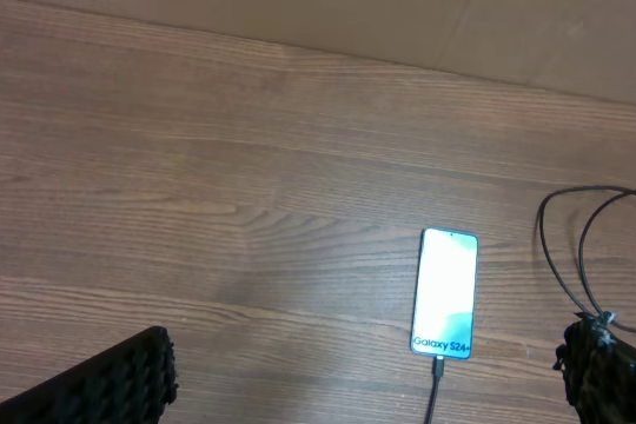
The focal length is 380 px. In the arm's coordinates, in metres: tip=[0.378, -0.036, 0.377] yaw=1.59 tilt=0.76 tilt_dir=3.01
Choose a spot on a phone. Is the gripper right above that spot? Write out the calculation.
Phone: pixel (446, 275)
Where the gripper would land: (308, 331)
Error right in the picture ≈ 0.173 m
Error up in the picture ≈ 0.072 m
Picture right, in the arm's axes = (cos(yaw), sin(yaw)) = (cos(1.59), sin(1.59)) = (-0.019, 1.000)
Picture up, in the arm's axes = (-sin(yaw), cos(yaw)) = (-1.000, -0.019)
Move = error right * picture right + error up * picture up = 0.173 * (-0.019, 1.000) + 0.072 * (-1.000, -0.019) = (-0.075, 0.172) m
New position = tip + move = (0.378, -0.036) + (-0.075, 0.172) = (0.303, 0.136) m
Length of the move = sqrt((-0.075)^2 + 0.172^2) = 0.188 m
Lined up (within 0.02 m)? 0.188 >= 0.02, so no
